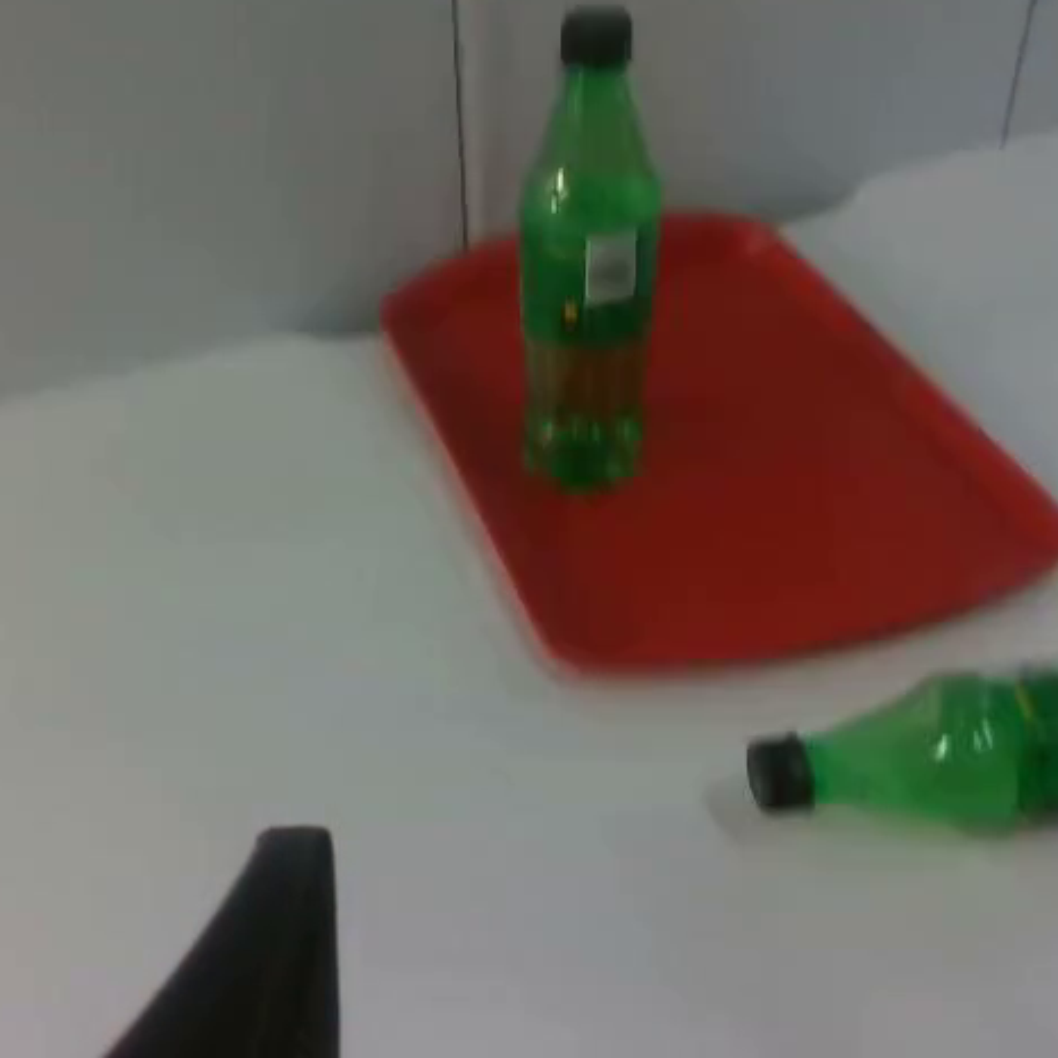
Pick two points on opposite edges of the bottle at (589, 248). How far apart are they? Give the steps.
Actual size ≈ 6.1 cm
Opposite edges: (521, 248), (657, 248)
Size in pixels = 657 − 521 = 136 px
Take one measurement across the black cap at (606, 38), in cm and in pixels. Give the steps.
Actual size ≈ 2.8 cm
Opposite edges: (561, 38), (632, 38)
Size in pixels = 632 − 561 = 71 px
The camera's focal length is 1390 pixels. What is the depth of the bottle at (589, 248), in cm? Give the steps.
Depth = focal length × actual size / size in pixels = 1390 × 6.1 / 136 = 62.3 cm
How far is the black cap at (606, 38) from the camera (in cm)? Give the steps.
Depth = focal length × actual size / size in pixels = 1390 × 2.8 / 71 = 54.8 cm
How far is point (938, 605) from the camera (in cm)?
62.0
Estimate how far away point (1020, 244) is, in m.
0.869
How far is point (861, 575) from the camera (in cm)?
64.8
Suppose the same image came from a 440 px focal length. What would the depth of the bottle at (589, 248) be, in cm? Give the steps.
Depth = focal length × actual size / size in pixels = 440 × 6.1 / 136 = 19.7 cm
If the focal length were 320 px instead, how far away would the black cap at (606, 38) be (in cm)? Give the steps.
Depth = focal length × actual size / size in pixels = 320 × 2.8 / 71 = 12.6 cm
